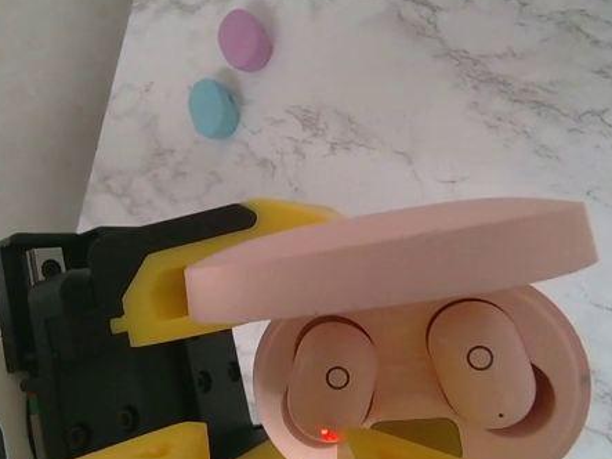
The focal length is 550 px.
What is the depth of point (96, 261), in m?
0.122
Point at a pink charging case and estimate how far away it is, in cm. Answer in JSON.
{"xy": [554, 389], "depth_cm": 8.9}
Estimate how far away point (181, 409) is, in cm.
15.0
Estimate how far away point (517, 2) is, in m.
0.363
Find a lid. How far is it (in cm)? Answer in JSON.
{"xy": [381, 257], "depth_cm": 6.5}
